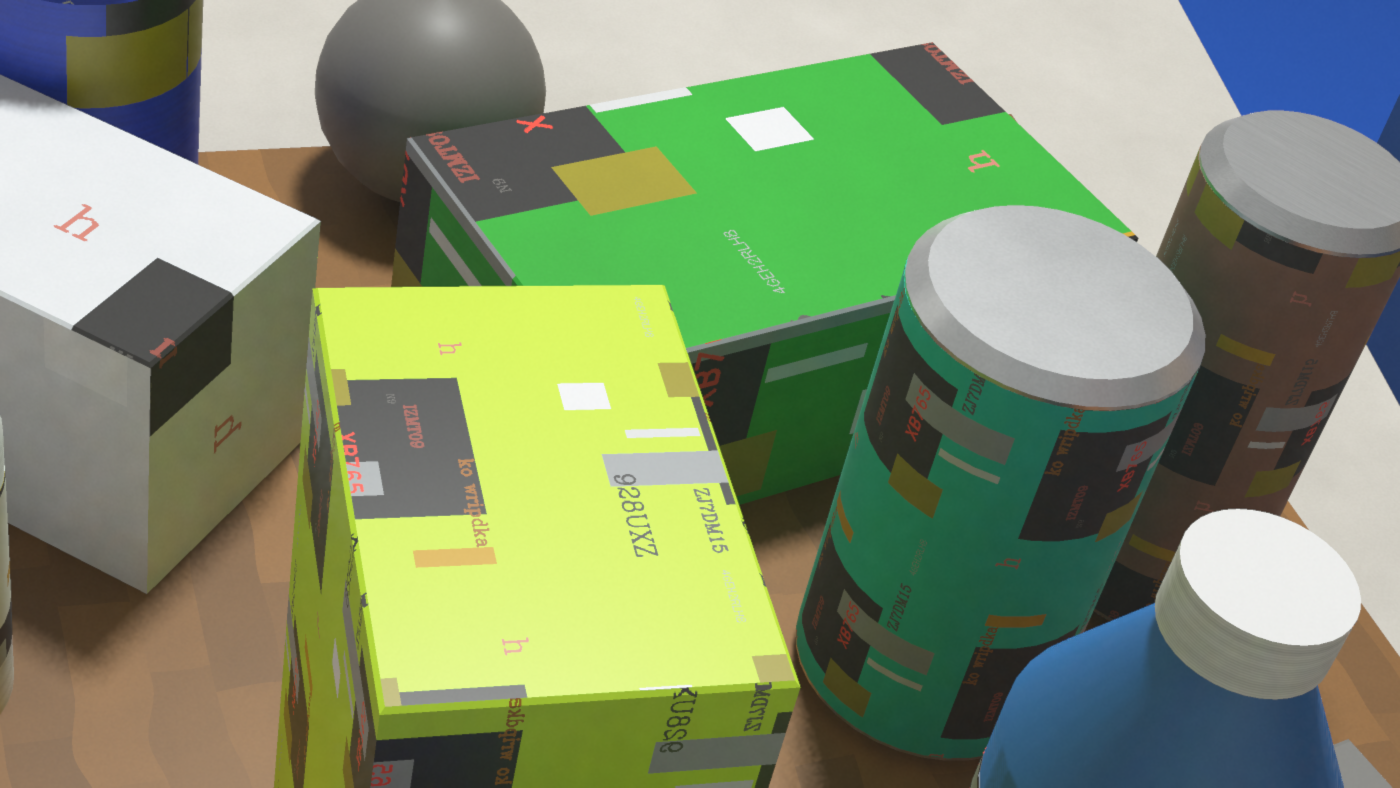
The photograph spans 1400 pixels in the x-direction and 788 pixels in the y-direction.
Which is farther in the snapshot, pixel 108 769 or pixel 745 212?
pixel 745 212

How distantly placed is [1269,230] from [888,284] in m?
0.106

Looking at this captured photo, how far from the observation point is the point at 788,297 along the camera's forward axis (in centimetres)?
53.7

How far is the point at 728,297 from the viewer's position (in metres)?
0.532

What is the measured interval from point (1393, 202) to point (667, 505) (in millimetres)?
221

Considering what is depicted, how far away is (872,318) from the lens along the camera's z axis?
0.545m

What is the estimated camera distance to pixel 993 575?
470mm

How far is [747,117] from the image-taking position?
23.37 inches

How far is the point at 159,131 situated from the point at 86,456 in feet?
0.336

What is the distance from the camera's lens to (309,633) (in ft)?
1.281

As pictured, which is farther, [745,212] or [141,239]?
[745,212]

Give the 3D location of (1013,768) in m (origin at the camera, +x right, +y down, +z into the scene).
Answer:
(0.054, 0.064, 0.371)

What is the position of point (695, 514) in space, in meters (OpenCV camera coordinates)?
(-0.001, 0.019, 0.348)

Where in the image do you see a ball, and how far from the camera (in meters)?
(420, 79), 0.595 meters

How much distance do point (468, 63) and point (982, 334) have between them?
0.699 ft

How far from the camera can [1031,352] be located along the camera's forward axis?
17.35 inches

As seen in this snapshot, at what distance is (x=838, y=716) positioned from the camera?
515mm

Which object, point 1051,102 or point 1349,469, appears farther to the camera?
point 1051,102
